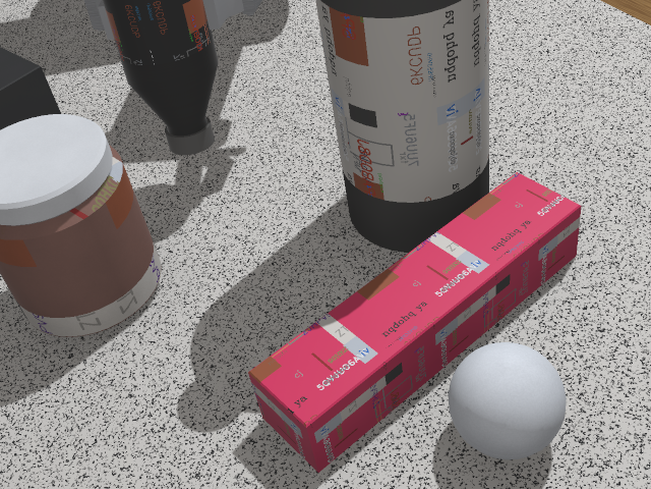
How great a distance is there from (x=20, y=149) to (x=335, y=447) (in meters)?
0.23

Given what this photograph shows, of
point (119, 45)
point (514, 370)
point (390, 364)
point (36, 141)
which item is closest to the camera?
point (514, 370)

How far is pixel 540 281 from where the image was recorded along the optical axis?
0.46 m

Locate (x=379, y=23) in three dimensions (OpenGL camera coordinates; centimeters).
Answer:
(2.6, 10.4, -39.4)

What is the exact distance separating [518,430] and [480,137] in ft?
0.57

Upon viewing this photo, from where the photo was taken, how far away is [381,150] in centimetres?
44.8

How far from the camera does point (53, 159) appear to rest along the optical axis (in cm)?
43.6

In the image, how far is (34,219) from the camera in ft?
1.38

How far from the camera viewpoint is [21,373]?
471 mm

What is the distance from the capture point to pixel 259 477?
0.40 m

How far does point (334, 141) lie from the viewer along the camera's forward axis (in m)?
0.59

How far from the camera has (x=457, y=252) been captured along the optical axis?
0.44m

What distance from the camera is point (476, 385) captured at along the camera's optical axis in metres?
0.37

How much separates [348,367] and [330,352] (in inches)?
0.50

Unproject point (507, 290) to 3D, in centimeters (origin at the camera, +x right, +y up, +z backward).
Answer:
(9.5, -2.4, -43.9)

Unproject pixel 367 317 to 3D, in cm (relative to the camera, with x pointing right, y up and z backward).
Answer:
(2.1, -3.6, -41.3)

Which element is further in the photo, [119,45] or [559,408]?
[119,45]

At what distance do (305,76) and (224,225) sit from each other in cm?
17.1

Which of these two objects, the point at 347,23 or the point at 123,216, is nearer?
the point at 347,23

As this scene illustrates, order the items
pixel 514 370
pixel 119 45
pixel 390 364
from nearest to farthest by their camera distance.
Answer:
pixel 514 370
pixel 390 364
pixel 119 45

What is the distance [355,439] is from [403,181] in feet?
0.47

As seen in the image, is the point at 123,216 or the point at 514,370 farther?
the point at 123,216

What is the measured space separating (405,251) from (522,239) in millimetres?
82
